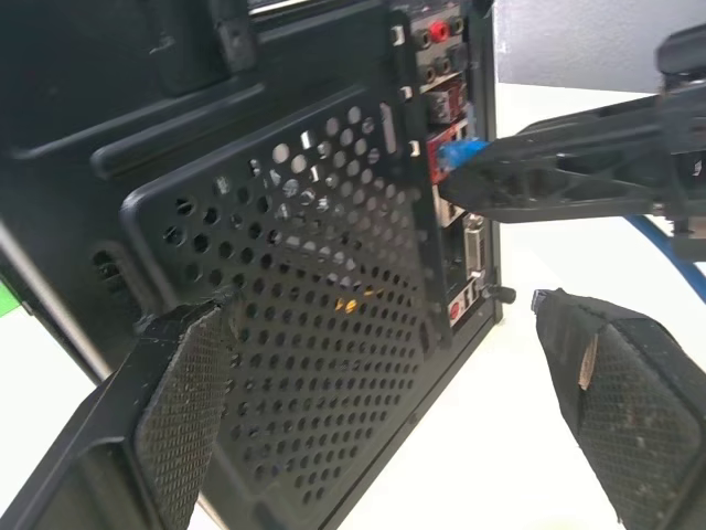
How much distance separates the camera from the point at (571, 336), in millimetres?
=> 82 mm
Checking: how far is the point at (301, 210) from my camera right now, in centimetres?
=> 13.3 cm
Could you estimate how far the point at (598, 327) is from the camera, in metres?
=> 0.074 m
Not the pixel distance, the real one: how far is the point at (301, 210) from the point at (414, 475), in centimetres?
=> 14.2 cm
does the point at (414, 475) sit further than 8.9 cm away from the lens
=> Yes
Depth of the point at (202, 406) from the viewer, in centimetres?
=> 7.7 cm
